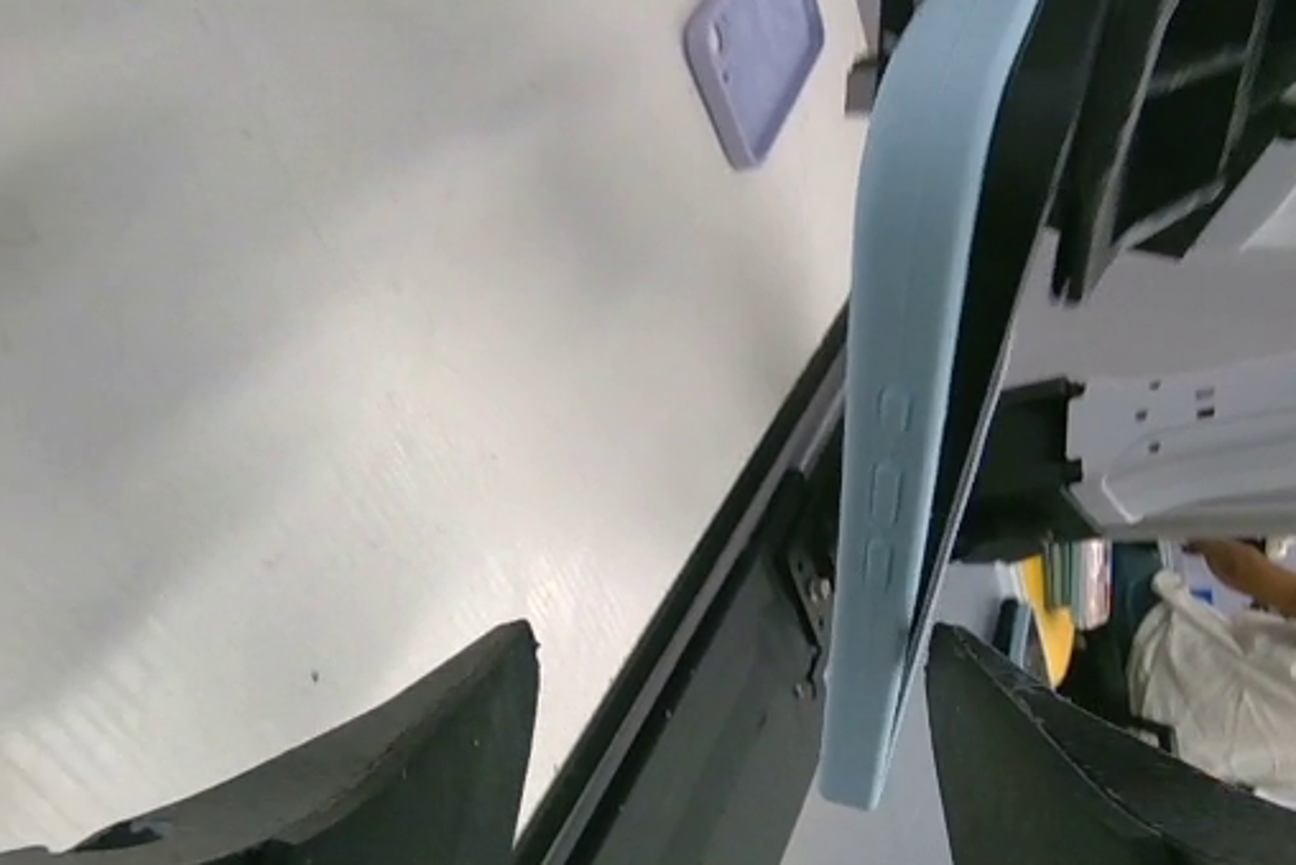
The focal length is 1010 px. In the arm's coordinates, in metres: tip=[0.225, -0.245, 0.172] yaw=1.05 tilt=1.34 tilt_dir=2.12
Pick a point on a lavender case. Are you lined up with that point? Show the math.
Lavender case: at (753, 39)
Going straight down, the gripper lands at: (101, 650)
Error right in the image: about 0.287 m
Error up in the image: about 0.309 m
Image right, in the arm's axes = (cos(yaw), sin(yaw)) = (cos(1.05), sin(1.05)) = (0.498, 0.867)
Image up, in the arm's axes = (-sin(yaw), cos(yaw)) = (-0.867, 0.498)
Move = error right * image right + error up * image up = 0.287 * (0.498, 0.867) + 0.309 * (-0.867, 0.498) = (-0.125, 0.403) m
Goal = tip + move = (0.225, -0.245) + (-0.125, 0.403) = (0.100, 0.158) m
Distance to move = sqrt((-0.125)^2 + 0.403^2) = 0.422 m
Lined up (within 0.02 m)? 0.422 >= 0.02, so no
